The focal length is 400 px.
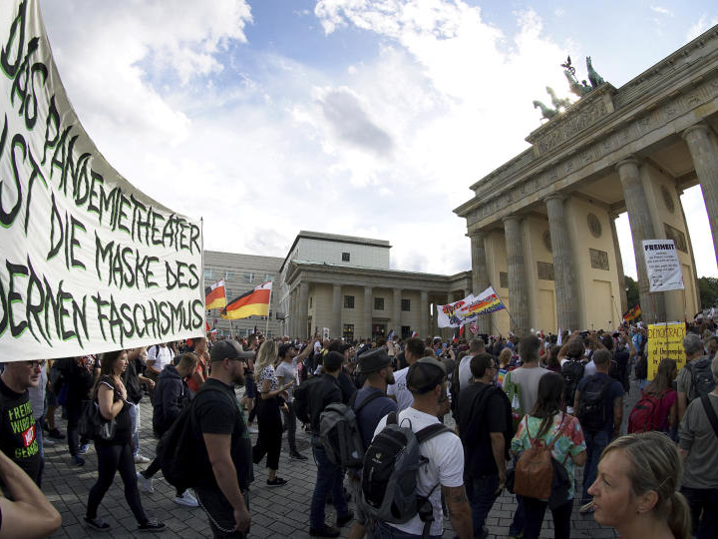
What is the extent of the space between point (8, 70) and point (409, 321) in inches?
1692

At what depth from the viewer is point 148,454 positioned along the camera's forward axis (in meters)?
6.83

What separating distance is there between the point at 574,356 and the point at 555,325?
79.6ft

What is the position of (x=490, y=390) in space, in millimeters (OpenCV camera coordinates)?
(1130, 1040, 3347)

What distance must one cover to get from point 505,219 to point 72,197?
2882 cm

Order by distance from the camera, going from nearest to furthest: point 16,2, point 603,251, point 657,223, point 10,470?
1. point 10,470
2. point 16,2
3. point 657,223
4. point 603,251

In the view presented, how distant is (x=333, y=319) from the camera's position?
1594 inches

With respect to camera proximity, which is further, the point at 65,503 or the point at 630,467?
the point at 65,503

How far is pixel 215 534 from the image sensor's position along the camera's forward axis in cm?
274

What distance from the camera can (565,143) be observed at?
23809 millimetres

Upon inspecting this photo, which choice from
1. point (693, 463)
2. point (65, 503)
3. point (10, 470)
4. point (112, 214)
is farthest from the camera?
point (65, 503)

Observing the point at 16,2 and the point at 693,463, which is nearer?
the point at 16,2

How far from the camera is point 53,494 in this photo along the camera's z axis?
4.91 metres

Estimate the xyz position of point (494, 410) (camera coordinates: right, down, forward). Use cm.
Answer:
(115, 119, 330)

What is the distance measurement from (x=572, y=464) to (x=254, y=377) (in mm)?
4509

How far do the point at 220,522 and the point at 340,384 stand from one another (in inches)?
91.9

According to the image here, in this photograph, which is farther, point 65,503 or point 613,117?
point 613,117

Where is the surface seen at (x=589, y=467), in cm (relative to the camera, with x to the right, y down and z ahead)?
(272, 233, 454)

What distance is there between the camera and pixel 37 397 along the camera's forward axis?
533cm

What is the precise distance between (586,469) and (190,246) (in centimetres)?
559

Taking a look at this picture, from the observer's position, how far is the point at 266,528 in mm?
4199

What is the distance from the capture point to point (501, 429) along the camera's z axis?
324 cm

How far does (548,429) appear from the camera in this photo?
311cm
